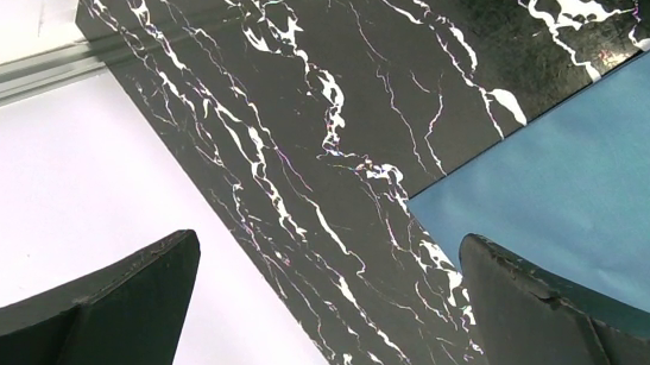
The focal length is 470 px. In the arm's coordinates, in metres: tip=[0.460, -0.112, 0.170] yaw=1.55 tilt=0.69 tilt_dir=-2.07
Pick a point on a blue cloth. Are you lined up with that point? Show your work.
Blue cloth: at (597, 193)
Spot straight below the gripper: (499, 92)
Error right in the picture ≈ 0.063 m
Error up in the picture ≈ -0.040 m
Picture right, in the arm's axes = (cos(yaw), sin(yaw)) = (cos(1.55), sin(1.55)) = (0.021, 1.000)
Picture up, in the arm's axes = (-sin(yaw), cos(yaw)) = (-1.000, 0.021)
Move = error right · picture right + error up · picture up = 0.063 · (0.021, 1.000) + (-0.040) · (-1.000, 0.021) = (0.041, 0.062) m
Target = tip + move = (0.460, -0.112) + (0.041, 0.062) = (0.501, -0.050) m
Length of the move = √(0.041² + 0.062²) = 0.074 m
Lined up (within 0.02 m)? 0.074 ≥ 0.02, so no
